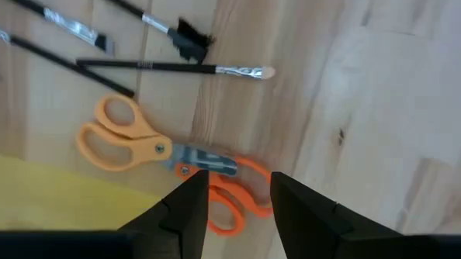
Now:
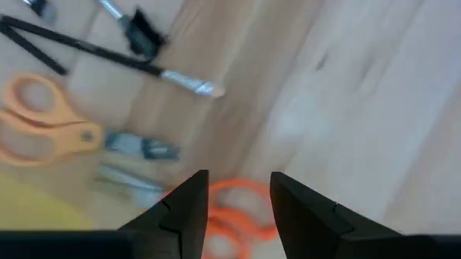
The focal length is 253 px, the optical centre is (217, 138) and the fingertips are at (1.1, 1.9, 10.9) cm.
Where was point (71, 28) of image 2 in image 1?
[130, 52]
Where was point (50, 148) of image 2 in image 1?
[136, 157]
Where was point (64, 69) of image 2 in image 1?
[130, 91]
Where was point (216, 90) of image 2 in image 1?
[265, 73]
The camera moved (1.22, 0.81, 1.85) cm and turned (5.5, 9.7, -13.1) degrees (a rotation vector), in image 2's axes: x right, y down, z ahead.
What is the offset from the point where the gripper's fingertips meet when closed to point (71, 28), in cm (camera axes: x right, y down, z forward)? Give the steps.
In image 1: (130, 52)
Lens distortion: small
Corrected for the turn = (130, 52) rotated by (-5.5, -9.7, 13.1) degrees = (103, 50)
Parallax in x = 103 - 71 = 32 px
Pixels from centre = 103 - 217 = -114 px
Depth = (focal length * move right - pixels from centre * move ahead) / parallax = (253 * 1.22 - (-114) * 1.85) / 32 = (308.66 - (-210.9)) / 32 = 519.56 / 32 = 16.2 cm
Right of the camera = (x - centre x) * depth / focal length = (71 - 217) * 16.2 / 253 = -9.3 cm
Down from the camera = (y - centre y) * depth / focal length = (28 - 138) * 16.2 / 253 = -7.0 cm
From the fingertips = (right, down, depth) - fingertips = (-9.3, -7.0, 16.2) - (1.1, 1.9, 10.9) = (-10.4, -8.9, 5.3) cm
Would the fingertips close on that exact spot? no
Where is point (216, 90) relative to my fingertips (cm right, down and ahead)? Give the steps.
In image 1: (265, 73)
Lens distortion: small
Corrected for the turn = (265, 73) rotated by (-5.5, -9.7, 13.1) degrees = (232, 107)
Parallax in y = 107 - 90 = 17 px
Pixels from centre = 107 - 138 = -31 px
Depth = (focal length * move down - pixels from centre * move ahead) / parallax = (253 * 0.81 - (-31) * 1.85) / 17 = (204.93 - (-57.35)) / 17 = 262.28 / 17 = 15.4 cm
Right of the camera = (x - centre x) * depth / focal length = (216 - 217) * 15.4 / 253 = -0.1 cm
Down from the camera = (y - centre y) * depth / focal length = (90 - 138) * 15.4 / 253 = -2.9 cm
From the fingertips = (right, down, depth) - fingertips = (-0.1, -2.9, 15.4) - (1.1, 1.9, 10.9) = (-1.2, -4.8, 4.5) cm
Would the fingertips close on that exact spot? no
